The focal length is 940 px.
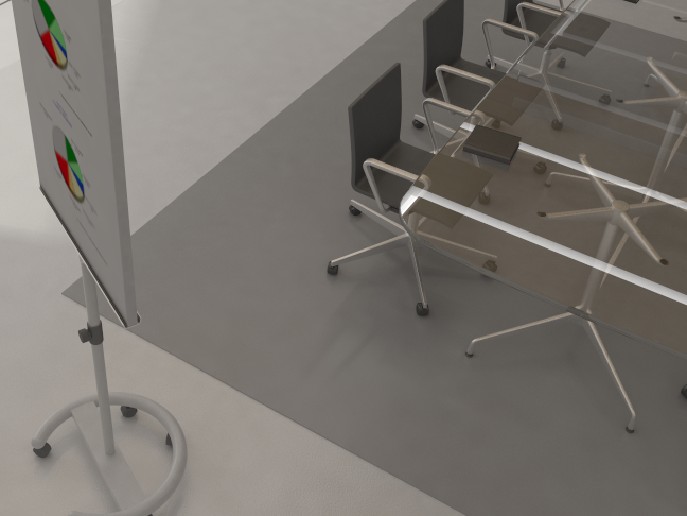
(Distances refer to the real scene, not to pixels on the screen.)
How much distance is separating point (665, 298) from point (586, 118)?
1.03m

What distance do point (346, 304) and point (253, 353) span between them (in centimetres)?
48

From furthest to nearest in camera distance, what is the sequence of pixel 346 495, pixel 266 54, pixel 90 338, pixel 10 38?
pixel 266 54
pixel 10 38
pixel 346 495
pixel 90 338

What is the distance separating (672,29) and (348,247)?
1853 mm

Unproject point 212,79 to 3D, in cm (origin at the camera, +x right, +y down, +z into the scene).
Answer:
(-74, -101, 522)

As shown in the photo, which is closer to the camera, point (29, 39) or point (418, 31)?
point (29, 39)

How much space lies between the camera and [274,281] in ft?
13.3

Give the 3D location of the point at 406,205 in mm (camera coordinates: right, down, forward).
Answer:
(221, -186, 3342)

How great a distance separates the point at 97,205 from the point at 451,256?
52.3 inches

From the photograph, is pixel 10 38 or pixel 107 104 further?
pixel 10 38

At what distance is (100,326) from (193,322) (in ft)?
3.44

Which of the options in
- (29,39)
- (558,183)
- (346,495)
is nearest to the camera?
(29,39)

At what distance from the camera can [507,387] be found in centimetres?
372

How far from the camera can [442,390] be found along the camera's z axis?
3.68 meters

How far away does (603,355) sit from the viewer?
371 cm

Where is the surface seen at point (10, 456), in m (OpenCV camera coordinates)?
(-1.17, 0.70, 3.28)

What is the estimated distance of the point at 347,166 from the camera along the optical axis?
4697 mm

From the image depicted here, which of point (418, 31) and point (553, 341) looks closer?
point (553, 341)

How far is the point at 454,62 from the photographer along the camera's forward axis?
4.67 metres

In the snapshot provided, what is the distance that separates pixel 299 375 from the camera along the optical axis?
12.0ft

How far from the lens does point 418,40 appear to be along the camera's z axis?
5699mm

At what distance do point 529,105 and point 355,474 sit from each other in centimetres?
164

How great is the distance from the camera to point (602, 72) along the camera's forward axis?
4138 mm
